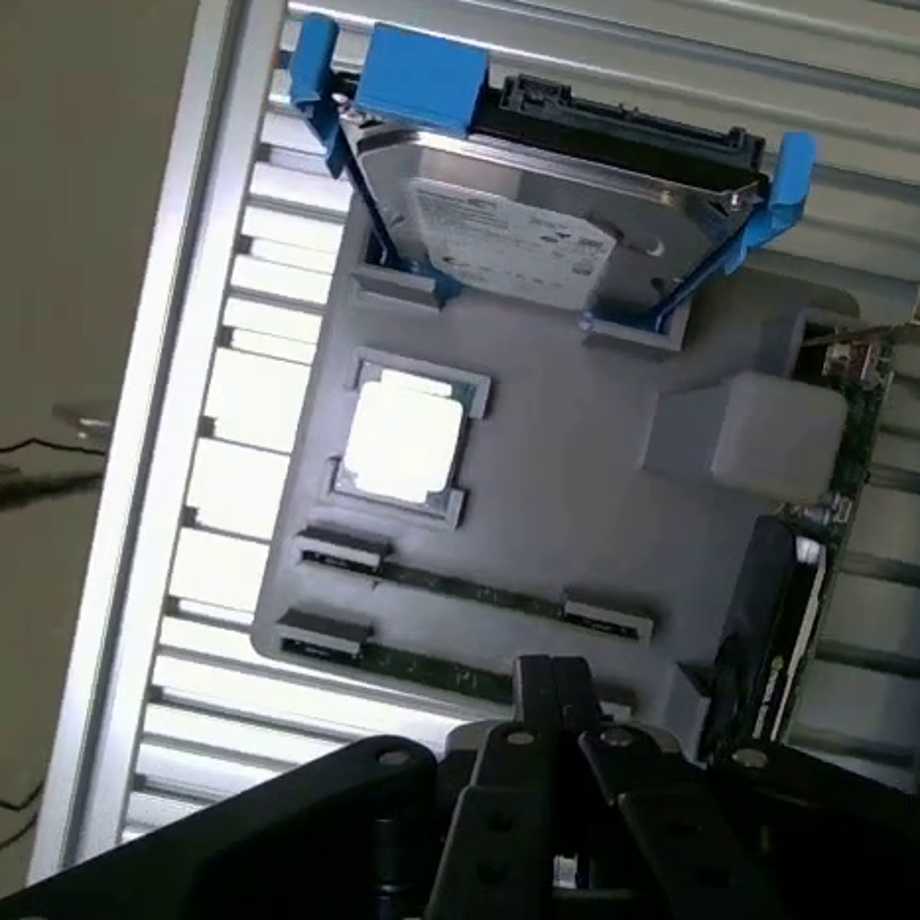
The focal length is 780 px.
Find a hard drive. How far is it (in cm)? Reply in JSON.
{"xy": [513, 233], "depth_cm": 23.1}
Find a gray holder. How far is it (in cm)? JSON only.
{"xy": [572, 469], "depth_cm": 32.6}
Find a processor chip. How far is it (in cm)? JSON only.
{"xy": [404, 442], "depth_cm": 31.3}
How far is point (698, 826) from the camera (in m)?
0.08
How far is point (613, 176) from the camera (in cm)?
17.9
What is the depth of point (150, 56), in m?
1.14
